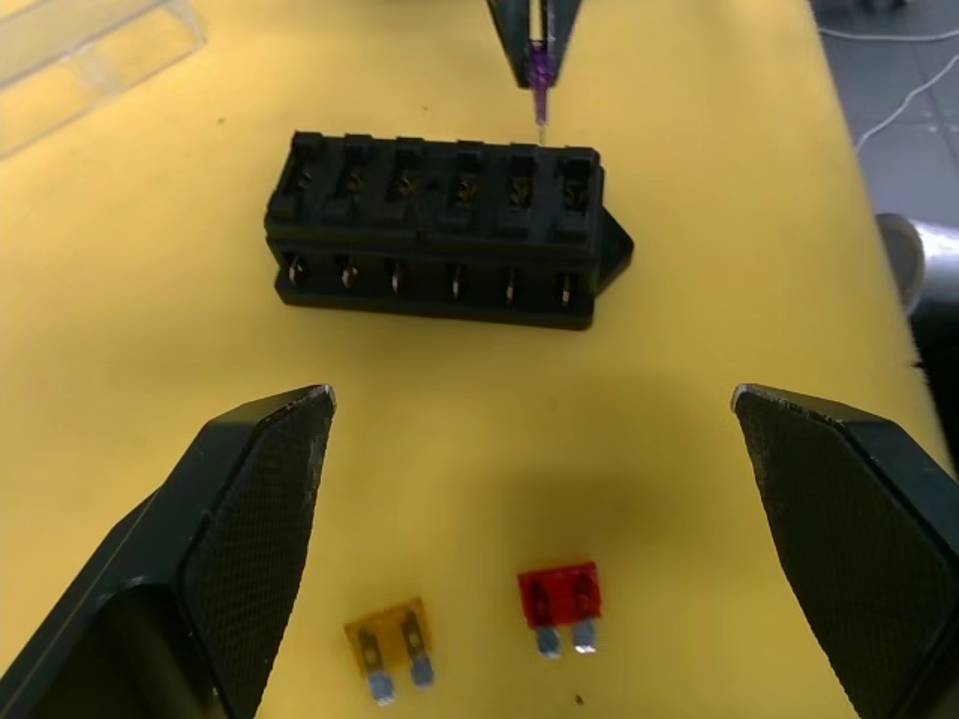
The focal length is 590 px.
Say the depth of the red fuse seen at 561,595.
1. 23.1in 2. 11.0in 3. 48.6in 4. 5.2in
4.

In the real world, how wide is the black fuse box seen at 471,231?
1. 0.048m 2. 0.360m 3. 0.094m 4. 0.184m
1.

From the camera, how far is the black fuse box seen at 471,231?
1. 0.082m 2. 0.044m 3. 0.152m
3.

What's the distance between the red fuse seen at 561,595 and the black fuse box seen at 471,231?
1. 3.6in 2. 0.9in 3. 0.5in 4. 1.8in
1.

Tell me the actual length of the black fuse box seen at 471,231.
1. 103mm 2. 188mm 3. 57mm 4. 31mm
1.

